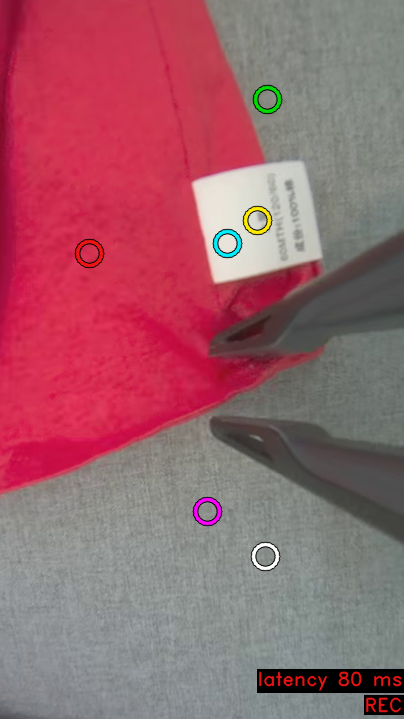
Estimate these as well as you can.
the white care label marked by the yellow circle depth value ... 9.7 cm
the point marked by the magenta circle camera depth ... 12.1 cm
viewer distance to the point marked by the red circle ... 11.0 cm
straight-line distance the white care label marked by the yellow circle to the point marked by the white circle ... 10.9 cm
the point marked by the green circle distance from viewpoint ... 11.7 cm
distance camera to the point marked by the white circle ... 12.1 cm
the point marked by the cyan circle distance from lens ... 9.8 cm
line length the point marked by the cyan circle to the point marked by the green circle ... 5.5 cm
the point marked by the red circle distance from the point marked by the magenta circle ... 9.2 cm
